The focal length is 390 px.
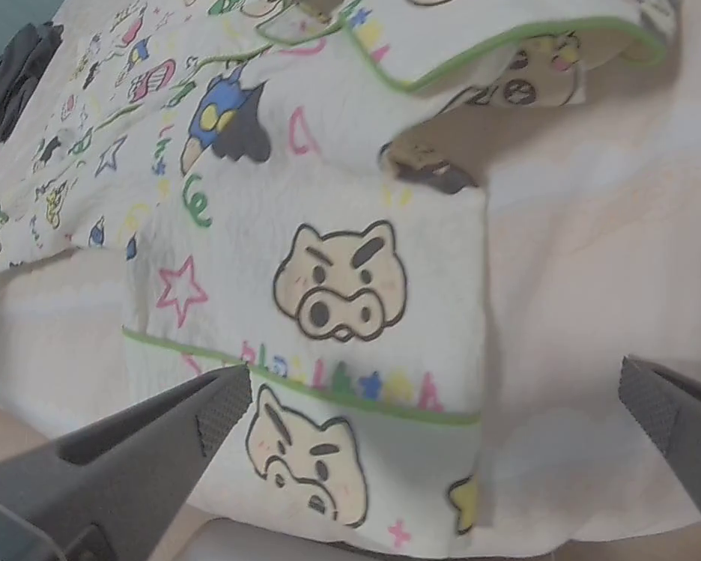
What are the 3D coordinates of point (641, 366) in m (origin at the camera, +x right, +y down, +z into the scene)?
(0.066, 0.024, 0.077)

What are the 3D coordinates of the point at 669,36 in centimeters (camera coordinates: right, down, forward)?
(9.8, -7.1, 7.7)

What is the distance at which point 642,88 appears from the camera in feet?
0.292

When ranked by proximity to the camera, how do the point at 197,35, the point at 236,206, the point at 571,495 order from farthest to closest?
the point at 197,35, the point at 236,206, the point at 571,495

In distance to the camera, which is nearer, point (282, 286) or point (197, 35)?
point (282, 286)

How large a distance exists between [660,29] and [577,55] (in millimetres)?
31

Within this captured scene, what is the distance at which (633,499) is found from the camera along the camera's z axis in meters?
0.084

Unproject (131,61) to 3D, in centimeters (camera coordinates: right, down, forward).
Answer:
(-22.1, -19.3, 31.6)

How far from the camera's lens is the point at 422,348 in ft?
0.344

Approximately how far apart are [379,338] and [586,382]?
0.184 feet

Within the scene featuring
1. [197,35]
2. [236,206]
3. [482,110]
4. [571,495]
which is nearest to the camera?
[571,495]

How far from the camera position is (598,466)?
8.6 cm

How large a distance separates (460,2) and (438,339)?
9.2cm

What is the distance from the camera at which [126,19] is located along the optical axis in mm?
396

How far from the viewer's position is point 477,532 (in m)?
0.100

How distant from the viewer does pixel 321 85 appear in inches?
4.28

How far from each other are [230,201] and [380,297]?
2.83 inches

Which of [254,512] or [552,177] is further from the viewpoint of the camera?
[254,512]

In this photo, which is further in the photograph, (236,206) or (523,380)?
(236,206)

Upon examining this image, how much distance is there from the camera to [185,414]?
0.253ft

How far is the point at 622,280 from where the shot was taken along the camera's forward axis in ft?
0.281

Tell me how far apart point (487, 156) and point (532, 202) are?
0.072ft

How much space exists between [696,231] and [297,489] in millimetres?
142
